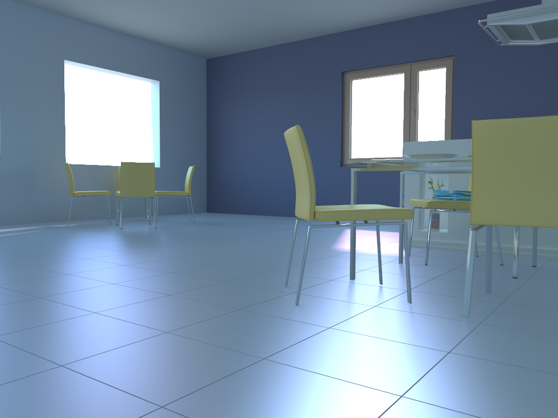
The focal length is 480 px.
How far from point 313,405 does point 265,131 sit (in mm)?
6372

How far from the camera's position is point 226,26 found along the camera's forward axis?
624 centimetres

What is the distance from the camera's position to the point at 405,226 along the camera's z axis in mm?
1884

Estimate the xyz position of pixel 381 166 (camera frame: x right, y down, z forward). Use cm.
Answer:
(51, -21, 241)

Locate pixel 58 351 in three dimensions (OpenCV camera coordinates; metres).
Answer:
(-0.62, 0.40, 1.36)

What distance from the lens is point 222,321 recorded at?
1654 millimetres

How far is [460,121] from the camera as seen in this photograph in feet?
18.2

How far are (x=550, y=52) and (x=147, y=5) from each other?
439cm

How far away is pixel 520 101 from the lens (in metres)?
5.18

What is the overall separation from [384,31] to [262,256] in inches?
161

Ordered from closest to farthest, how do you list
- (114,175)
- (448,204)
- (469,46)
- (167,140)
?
(448,204)
(469,46)
(114,175)
(167,140)

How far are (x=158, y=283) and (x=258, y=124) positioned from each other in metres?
5.25

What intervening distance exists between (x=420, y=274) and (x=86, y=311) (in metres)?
1.65

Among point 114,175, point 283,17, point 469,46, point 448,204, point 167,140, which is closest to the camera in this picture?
point 448,204

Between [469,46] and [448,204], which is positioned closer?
[448,204]

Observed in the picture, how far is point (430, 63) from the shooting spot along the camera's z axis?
577cm

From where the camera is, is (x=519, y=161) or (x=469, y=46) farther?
(x=469, y=46)

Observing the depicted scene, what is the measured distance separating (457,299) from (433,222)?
5.44ft

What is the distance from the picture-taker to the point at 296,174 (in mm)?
2000

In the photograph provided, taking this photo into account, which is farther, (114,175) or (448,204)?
(114,175)

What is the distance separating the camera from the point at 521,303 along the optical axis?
1.94 meters

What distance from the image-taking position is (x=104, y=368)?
1.23 meters

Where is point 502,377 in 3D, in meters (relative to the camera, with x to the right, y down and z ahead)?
(0.55, 0.42, 1.19)
